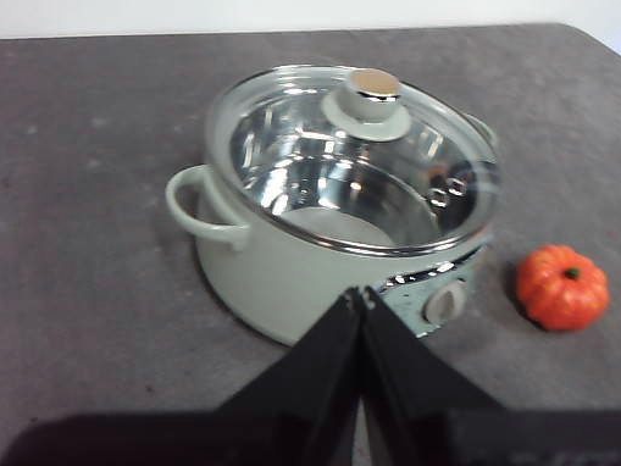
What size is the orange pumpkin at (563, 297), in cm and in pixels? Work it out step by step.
Physical span ≈ 7.6 cm
Opposite edges: (563, 245), (563, 328)
Span in the image = 328 − 245 = 83 px
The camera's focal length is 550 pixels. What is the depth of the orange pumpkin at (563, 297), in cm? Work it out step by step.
Distance = focal length × physical span ÷ span in the image = 550 × 7.6 ÷ 83 = 50.4 cm
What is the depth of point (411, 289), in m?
0.375
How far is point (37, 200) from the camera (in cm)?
51.3
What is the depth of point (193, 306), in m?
0.460
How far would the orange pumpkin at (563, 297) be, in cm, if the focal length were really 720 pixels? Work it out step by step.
Distance = focal length × physical span ÷ span in the image = 720 × 7.6 ÷ 83 = 65.9 cm
